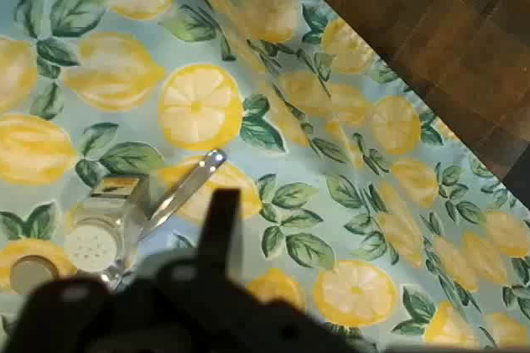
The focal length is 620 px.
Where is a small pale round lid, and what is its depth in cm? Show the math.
Pixel: (92, 240)
Endpoints: (75, 227), (112, 264)
Apparent span = sqrt((112 - 75)**2 + (264 - 227)**2) = 52 px
Physical span ~ 3.9 cm
Depth = focal length * physical span / apparent span = 620 * 3.9 / 52 = 46.5 cm
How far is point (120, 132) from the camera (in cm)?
53.9
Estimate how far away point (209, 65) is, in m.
0.521
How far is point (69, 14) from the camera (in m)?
0.506
